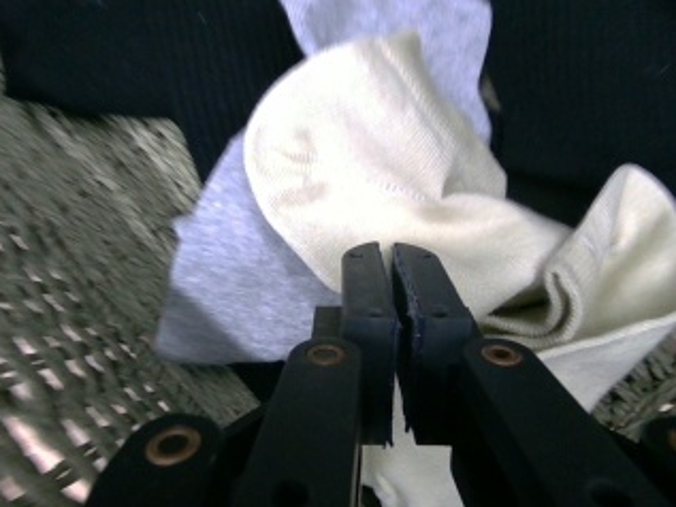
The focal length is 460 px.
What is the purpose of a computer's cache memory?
Cache memory stores frequently used data so that the processor can access it more quickly.

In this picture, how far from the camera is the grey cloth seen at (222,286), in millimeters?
141 millimetres

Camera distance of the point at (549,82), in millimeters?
151 millimetres

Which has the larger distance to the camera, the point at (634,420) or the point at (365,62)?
the point at (634,420)

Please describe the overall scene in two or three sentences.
A dark two-fingered gripper is positioned over several soft fabric items, including a cream ribbed one, a light grey one and dark ones. They rest on or in a woven surface that resembles wickerwork.

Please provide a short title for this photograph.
Gripper Above Assorted Fabric Items

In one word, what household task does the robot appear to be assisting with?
Laundry

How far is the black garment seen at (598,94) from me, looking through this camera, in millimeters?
151 millimetres

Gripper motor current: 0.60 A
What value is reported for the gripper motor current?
0.60 A

